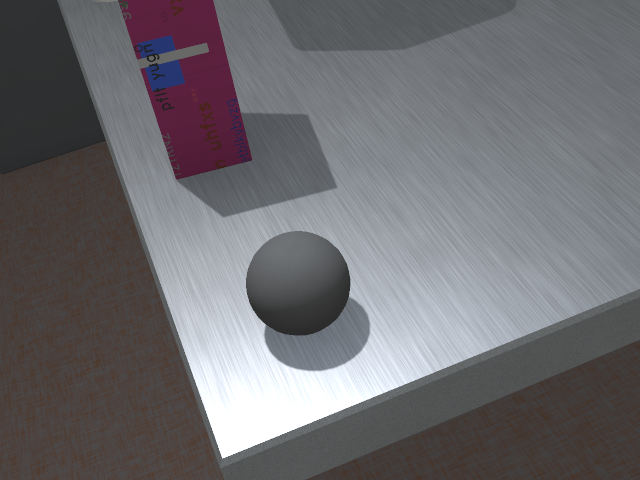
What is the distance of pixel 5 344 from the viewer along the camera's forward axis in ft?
5.13

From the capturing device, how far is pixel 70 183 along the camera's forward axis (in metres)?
1.92

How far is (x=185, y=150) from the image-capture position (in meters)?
0.42

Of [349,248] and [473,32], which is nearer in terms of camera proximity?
[349,248]

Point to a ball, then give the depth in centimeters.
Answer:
[298, 283], 31.1 centimeters

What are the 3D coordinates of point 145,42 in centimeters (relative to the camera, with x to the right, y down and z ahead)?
(-7.6, -8.6, 37.8)

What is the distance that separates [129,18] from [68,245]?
145.0 cm

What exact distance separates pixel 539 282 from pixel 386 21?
0.23 m

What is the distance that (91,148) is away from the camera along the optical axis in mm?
2009

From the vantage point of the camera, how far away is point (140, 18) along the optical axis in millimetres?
371

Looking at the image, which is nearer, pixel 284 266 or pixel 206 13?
pixel 284 266

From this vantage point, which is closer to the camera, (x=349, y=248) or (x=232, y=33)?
(x=349, y=248)

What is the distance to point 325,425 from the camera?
1.005ft

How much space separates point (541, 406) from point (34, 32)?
49.83 inches

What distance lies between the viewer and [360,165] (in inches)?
16.29

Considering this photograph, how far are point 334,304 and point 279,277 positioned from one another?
23mm

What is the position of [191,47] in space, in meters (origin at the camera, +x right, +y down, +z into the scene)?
(-0.057, -0.085, 0.384)

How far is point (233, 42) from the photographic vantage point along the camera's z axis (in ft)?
1.72
